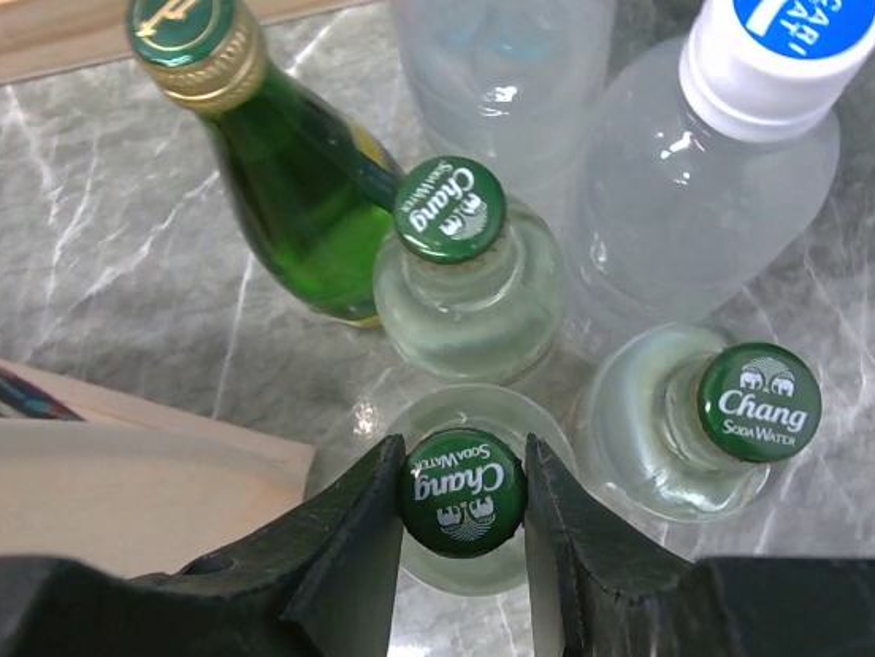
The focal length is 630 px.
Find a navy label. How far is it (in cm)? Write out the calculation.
Position in the image: (810, 30)
Edges: (747, 30), (869, 30)
Apparent size = 869 - 747 = 122 px
True size ≈ 2.0 cm
Depth = focal length · true size / apparent size = 630 · 2.0 / 122 = 10.3 cm
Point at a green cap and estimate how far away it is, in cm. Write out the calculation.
Position in the image: (761, 403)
Edges: (699, 403), (820, 403)
Apparent size = 820 - 699 = 121 px
True size ≈ 2.6 cm
Depth = focal length · true size / apparent size = 630 · 2.6 / 121 = 13.5 cm
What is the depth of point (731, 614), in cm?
3.2
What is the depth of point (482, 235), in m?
0.14
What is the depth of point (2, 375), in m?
0.25
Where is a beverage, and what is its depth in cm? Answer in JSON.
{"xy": [468, 268], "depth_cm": 14.9}
